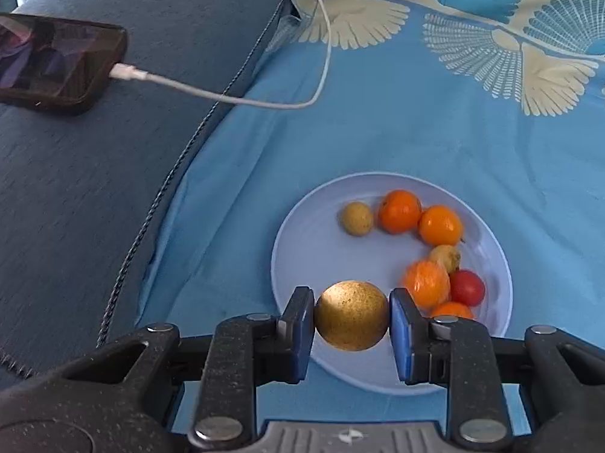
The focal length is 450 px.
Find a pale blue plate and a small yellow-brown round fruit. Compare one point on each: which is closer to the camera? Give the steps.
Pale blue plate: pixel (314, 253), depth ≈ 35.0 cm
Small yellow-brown round fruit: pixel (351, 313), depth ≈ 12.5 cm
Depths: 12.5 < 35.0
Answer: small yellow-brown round fruit
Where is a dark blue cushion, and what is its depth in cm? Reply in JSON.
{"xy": [22, 220], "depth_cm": 19.1}
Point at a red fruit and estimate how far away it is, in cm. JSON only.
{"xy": [468, 291], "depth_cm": 33.6}
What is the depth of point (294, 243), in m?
0.345
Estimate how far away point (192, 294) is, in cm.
31.5
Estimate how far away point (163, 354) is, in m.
0.082
